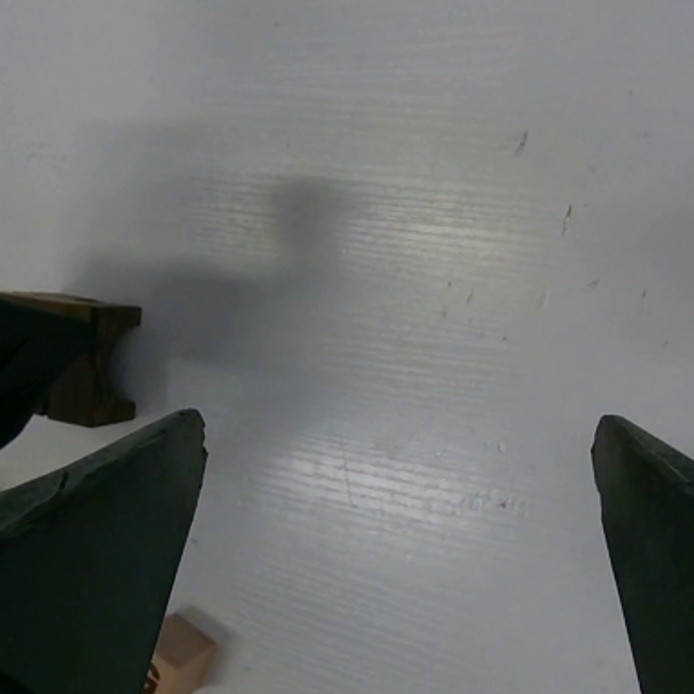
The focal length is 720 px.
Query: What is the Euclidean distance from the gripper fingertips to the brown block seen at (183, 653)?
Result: 26.0 cm.
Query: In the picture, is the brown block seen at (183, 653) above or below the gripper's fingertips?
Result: Below.
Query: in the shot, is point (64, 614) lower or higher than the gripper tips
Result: Lower.
